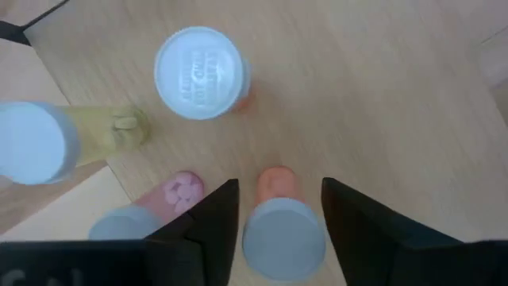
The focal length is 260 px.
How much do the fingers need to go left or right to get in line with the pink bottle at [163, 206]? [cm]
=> left 4.4 centimeters
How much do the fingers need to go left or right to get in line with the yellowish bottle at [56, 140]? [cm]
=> left 7.0 centimeters
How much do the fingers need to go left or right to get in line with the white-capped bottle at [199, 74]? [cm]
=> left 2.5 centimeters
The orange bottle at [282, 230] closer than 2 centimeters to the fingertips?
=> no
